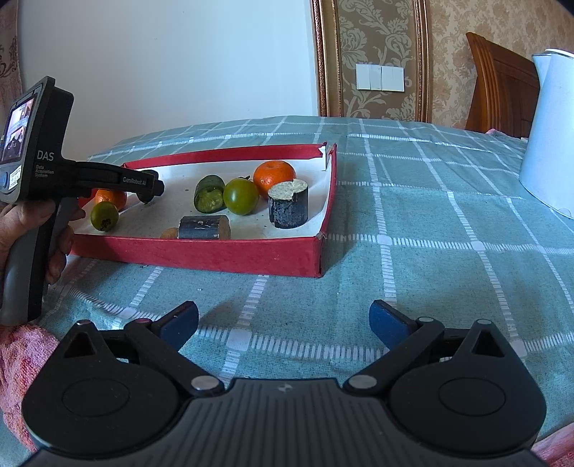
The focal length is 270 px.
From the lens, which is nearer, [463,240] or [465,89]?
[463,240]

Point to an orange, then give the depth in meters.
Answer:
(111, 197), 0.274 meters

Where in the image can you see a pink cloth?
(22, 356)

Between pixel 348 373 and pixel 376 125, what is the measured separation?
533 millimetres

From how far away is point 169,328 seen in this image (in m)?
0.095

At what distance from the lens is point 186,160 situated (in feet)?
1.138

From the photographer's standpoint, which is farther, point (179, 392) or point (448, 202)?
point (448, 202)

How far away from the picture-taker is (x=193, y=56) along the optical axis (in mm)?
719

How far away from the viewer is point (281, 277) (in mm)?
187

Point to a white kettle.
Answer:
[551, 143]

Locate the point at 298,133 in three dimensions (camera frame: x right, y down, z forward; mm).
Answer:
(27, -203, 484)

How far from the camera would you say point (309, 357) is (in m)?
0.137

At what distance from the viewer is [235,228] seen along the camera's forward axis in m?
0.241

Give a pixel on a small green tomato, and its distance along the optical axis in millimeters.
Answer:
[104, 215], 243 millimeters

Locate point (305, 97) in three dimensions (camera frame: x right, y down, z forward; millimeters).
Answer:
(74, -493, 834)

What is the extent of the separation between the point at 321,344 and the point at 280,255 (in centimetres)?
6.2

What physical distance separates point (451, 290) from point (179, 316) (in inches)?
6.75

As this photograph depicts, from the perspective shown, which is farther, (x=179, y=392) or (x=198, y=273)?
(x=198, y=273)

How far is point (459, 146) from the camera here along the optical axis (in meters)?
0.413

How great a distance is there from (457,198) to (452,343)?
24.4 cm

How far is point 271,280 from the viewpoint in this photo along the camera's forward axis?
0.186 meters
